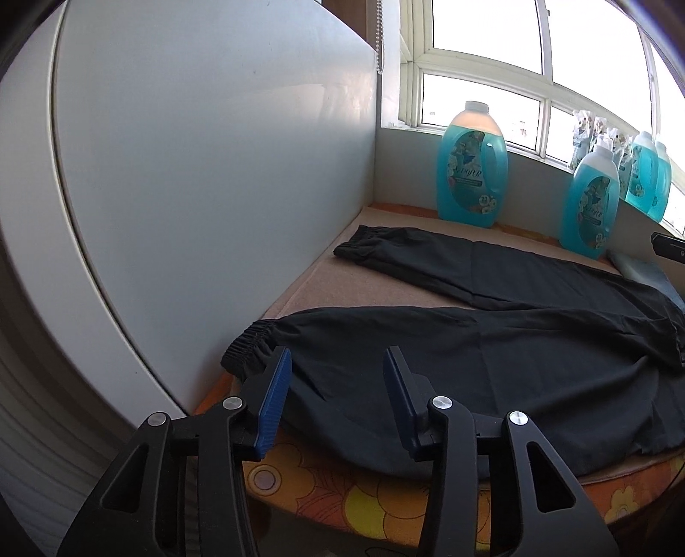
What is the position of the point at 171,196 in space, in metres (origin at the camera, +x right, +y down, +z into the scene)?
(-0.099, -0.053, 0.127)

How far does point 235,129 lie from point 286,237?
0.135 meters

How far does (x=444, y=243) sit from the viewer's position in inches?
15.53

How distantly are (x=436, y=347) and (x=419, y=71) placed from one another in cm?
129.0

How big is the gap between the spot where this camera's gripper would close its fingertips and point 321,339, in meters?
0.069

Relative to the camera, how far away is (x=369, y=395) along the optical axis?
181 mm

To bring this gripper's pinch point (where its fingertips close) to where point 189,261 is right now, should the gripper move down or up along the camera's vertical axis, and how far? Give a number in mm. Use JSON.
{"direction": "up", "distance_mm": 50}

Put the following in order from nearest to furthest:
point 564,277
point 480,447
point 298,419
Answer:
point 480,447 < point 298,419 < point 564,277

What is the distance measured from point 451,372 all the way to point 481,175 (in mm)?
429

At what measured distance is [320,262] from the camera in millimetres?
359

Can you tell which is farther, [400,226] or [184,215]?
[400,226]

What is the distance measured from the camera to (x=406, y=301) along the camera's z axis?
286 mm

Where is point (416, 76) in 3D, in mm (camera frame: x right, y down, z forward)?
(370, -975, 910)

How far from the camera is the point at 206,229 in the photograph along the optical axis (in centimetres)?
16.4

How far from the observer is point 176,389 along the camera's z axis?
153mm

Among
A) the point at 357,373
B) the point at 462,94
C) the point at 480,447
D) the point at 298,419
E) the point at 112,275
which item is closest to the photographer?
the point at 480,447

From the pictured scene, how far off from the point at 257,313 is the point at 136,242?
5.98 inches

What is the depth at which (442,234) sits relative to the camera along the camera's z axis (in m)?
0.433

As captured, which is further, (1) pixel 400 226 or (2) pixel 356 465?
(1) pixel 400 226

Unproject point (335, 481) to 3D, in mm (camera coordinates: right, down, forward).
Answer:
(-1, 125, 134)

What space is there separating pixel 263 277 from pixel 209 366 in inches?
3.98

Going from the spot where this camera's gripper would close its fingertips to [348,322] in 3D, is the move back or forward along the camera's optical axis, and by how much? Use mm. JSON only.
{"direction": "forward", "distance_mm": 78}

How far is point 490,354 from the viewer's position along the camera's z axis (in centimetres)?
20.9

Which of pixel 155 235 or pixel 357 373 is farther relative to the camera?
pixel 357 373

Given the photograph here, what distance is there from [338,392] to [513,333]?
0.191 m

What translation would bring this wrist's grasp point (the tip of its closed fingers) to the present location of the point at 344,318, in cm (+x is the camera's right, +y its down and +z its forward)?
(0.6, -0.8, 7.9)

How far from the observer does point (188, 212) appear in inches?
5.70
